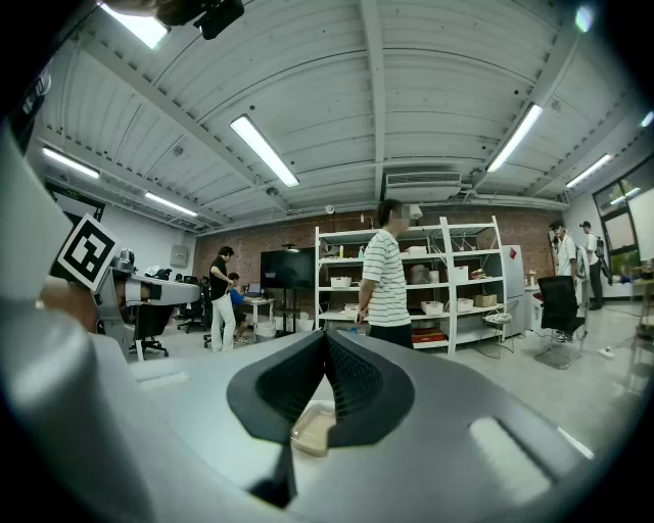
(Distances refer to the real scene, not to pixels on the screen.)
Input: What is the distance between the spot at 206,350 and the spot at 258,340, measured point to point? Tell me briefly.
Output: That's roughly 2.7 feet.
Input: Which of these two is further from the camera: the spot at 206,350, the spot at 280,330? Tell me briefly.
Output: It would be the spot at 280,330.
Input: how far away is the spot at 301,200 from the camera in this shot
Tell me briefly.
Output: The camera is 10.6 feet from the spot at 301,200.
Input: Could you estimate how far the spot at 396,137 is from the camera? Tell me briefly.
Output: It's 5.3 feet away.
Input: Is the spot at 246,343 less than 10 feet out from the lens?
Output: Yes.
